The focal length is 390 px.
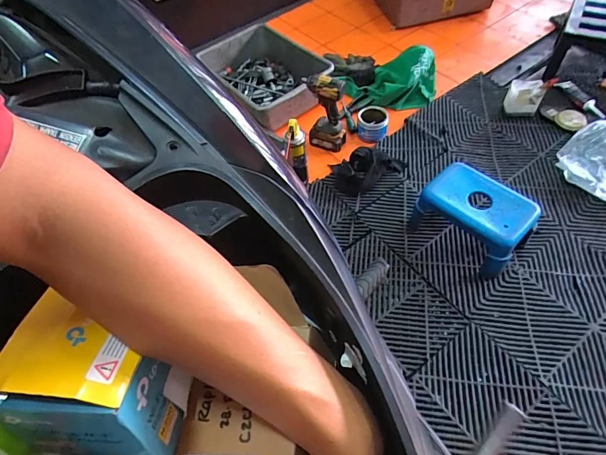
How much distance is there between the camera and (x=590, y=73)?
1.516 m

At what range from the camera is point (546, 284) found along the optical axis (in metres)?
0.998

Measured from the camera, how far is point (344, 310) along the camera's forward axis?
266mm

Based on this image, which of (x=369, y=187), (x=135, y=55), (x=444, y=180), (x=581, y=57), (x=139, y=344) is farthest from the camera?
(x=581, y=57)

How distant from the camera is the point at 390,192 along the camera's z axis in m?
1.195

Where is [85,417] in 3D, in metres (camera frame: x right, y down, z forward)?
(-0.125, 0.110, 0.222)

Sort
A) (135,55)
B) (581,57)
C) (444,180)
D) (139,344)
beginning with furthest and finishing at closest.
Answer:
(581,57), (444,180), (135,55), (139,344)

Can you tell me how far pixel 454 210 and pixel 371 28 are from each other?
121.2cm

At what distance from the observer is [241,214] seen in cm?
29.8

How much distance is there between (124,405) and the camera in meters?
0.221

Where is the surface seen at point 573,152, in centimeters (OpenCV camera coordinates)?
(85.0, -23.6, 121.2)

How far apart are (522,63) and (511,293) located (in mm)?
1093

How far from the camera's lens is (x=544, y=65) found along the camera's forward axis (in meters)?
1.571

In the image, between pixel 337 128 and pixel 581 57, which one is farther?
pixel 581 57

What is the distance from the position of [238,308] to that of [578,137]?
4.512 ft

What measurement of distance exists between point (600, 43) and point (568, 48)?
10.2cm

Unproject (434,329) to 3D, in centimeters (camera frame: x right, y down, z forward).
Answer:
(32.4, 25.1, 95.2)

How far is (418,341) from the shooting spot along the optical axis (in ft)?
3.080

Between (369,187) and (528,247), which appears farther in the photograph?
(369,187)

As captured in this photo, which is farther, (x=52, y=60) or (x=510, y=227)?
(x=510, y=227)

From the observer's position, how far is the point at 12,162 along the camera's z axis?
0.176 metres

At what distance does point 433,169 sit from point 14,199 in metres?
1.238

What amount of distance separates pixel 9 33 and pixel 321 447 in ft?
1.400
